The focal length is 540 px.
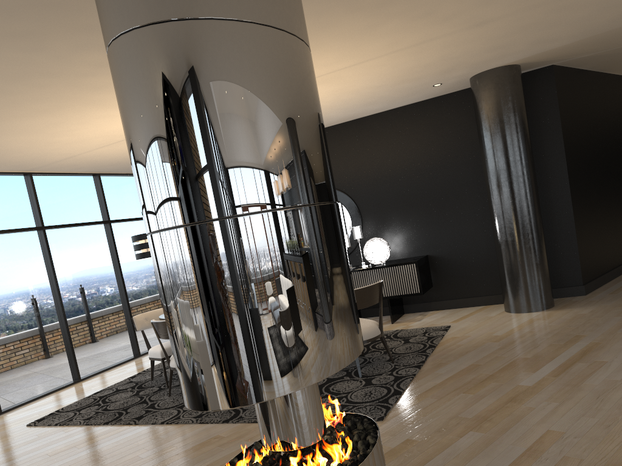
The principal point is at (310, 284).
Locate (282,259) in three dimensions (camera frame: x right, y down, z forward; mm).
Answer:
(-91, -81, 1734)

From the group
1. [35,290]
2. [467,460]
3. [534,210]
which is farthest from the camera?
[35,290]

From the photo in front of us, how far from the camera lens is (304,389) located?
2.00m

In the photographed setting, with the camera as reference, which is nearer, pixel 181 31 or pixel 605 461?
pixel 181 31

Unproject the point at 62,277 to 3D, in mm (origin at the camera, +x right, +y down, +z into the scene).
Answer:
(-3238, -88, 6998)

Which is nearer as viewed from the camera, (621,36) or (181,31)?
(181,31)

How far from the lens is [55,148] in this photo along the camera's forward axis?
18.7 ft

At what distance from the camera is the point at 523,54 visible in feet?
18.0

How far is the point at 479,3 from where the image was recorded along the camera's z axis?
378 cm

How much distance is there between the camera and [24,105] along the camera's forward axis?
4121 millimetres

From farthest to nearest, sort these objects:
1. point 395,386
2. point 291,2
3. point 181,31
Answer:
point 395,386, point 291,2, point 181,31

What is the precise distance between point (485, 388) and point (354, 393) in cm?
103

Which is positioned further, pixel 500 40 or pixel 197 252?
pixel 500 40

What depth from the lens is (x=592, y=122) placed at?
272 inches

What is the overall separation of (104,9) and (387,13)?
253 centimetres

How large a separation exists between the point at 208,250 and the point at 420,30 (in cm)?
330

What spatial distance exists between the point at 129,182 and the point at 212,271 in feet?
23.7

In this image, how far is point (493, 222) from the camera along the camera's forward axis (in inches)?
245

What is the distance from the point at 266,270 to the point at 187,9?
0.81 metres

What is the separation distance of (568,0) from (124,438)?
16.1 ft

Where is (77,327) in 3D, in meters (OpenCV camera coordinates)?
(-3.09, 0.57, 7.10)

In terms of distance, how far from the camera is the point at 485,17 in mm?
4099

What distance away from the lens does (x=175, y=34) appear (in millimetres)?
1577
